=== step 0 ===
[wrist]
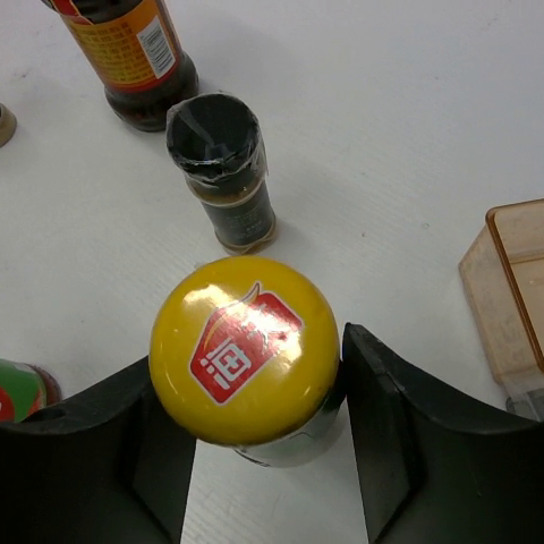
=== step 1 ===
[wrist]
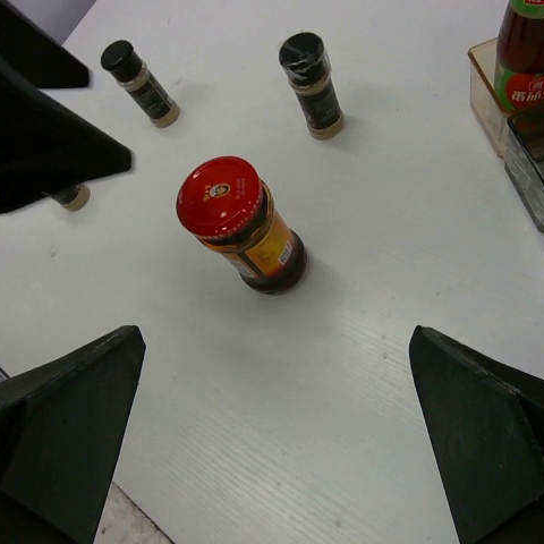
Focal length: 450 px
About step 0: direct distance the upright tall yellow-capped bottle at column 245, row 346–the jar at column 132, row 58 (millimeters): 234
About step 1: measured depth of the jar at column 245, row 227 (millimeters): 310
